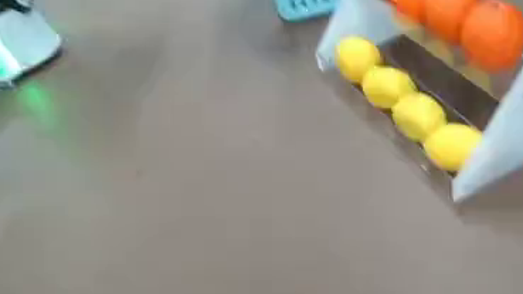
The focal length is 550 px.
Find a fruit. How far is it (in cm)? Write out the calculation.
Location: (496, 27)
Edges: (494, 0), (494, 70)
Apparent span = 70 − 0 = 70 px
Physical span ≈ 7.7 cm
Distance = focal length × physical span / apparent span = 550 × 7.7 / 70 = 60.5 cm
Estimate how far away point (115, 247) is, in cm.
66.9
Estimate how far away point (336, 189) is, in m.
0.68
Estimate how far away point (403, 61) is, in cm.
79.4
